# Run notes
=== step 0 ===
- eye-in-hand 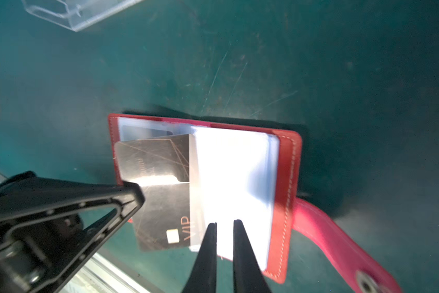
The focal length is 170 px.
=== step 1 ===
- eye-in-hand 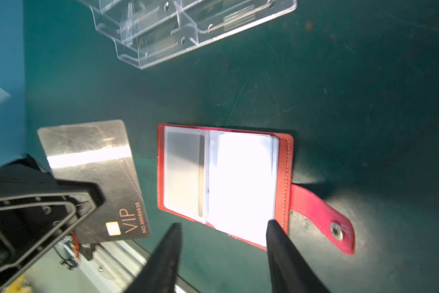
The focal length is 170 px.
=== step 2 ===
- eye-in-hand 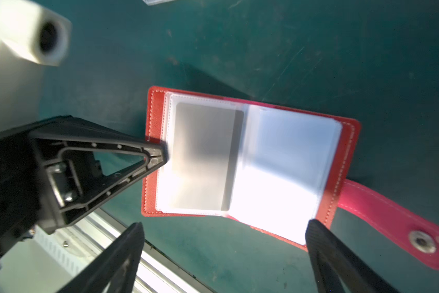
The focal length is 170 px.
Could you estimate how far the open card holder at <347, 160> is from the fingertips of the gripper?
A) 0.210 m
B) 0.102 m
B
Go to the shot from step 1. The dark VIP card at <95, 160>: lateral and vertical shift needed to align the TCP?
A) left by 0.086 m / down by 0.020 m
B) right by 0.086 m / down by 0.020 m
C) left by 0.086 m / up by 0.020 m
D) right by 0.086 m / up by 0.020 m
C
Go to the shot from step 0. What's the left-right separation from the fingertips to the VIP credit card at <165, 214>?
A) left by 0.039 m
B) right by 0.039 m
A
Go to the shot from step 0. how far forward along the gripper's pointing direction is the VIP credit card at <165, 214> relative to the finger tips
0.030 m
